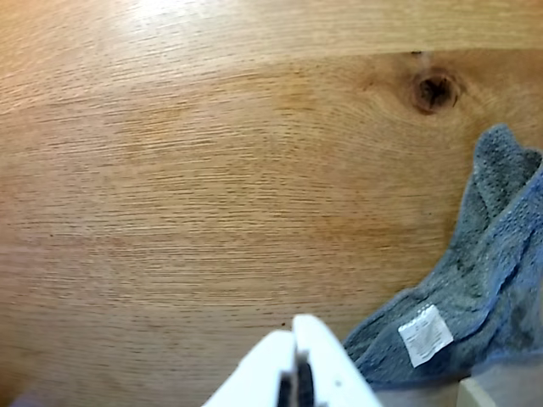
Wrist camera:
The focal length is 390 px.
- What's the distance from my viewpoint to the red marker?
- no red marker in view
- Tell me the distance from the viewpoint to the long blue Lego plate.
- no long blue Lego plate in view
- Find the distance between the spot at x=79, y=344 and the camera.
- 8 inches
